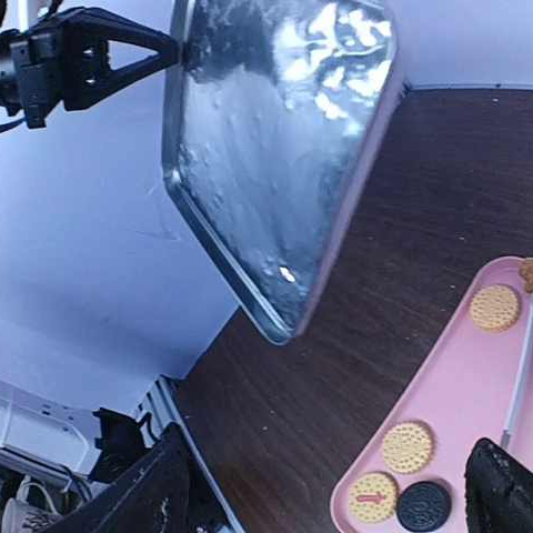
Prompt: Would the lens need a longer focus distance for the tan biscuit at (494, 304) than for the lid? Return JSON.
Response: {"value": "yes"}

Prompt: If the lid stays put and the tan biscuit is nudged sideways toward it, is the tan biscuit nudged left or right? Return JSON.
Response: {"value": "left"}

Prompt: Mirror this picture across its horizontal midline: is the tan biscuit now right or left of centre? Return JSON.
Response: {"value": "right"}

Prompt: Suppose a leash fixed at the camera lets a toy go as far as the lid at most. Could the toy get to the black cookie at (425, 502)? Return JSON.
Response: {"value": "no"}

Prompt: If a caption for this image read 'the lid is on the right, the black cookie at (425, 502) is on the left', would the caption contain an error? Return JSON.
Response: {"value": "yes"}

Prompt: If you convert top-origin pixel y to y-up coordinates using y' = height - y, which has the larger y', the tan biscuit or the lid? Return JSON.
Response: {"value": "the lid"}

